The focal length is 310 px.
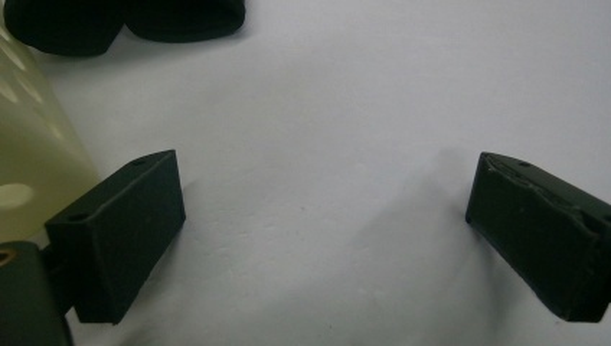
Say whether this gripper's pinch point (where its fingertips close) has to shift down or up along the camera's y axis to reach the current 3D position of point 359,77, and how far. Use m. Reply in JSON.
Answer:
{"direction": "up", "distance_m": 0.039}

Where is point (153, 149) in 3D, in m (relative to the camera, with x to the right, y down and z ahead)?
(-0.052, -0.008, 0.107)

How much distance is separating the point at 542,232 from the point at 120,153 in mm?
122

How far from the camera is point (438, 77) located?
0.123m

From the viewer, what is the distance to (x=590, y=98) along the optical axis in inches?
4.75

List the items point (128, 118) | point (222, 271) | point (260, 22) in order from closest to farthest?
point (222, 271)
point (128, 118)
point (260, 22)

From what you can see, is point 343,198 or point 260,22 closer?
point 343,198

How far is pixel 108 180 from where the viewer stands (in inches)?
2.81

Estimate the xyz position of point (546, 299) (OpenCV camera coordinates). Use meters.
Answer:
(0.051, 0.027, 0.065)

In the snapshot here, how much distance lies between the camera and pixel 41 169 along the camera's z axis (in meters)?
0.077

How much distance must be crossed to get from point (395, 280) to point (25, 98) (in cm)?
11.1

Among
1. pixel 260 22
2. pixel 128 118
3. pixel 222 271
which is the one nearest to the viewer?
pixel 222 271

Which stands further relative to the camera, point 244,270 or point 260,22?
point 260,22

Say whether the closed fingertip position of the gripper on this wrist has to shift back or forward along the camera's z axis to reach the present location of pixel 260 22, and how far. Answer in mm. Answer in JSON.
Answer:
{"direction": "forward", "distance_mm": 21}

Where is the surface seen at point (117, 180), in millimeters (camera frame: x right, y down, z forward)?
(-43, 2, 71)

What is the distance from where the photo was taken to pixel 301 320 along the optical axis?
3.38 inches

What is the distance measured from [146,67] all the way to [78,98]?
0.027 m

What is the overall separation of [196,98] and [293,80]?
0.121 ft

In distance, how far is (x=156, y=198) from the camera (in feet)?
0.252

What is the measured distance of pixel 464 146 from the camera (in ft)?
0.361

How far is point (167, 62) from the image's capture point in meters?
0.123

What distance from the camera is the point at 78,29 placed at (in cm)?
12.6

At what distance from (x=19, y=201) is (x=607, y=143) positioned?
0.609 ft

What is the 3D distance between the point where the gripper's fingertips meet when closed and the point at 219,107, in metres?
0.049

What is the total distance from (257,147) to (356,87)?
0.045 m

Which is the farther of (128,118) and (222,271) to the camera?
(128,118)

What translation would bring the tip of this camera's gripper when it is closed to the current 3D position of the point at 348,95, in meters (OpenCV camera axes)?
(0.006, -0.031, 0.006)
